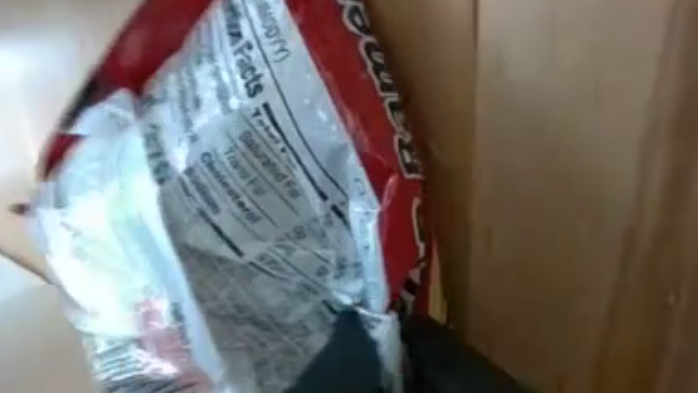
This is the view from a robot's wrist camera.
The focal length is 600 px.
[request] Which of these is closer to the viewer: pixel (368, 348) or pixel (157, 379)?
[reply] pixel (368, 348)
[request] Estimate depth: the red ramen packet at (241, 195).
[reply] 10.8 cm
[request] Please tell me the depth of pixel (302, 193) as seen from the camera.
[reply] 10.5 cm
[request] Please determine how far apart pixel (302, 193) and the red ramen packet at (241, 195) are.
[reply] 1.2 cm
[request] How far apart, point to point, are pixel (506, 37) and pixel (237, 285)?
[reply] 6.4 cm
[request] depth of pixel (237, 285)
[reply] 11.2 cm
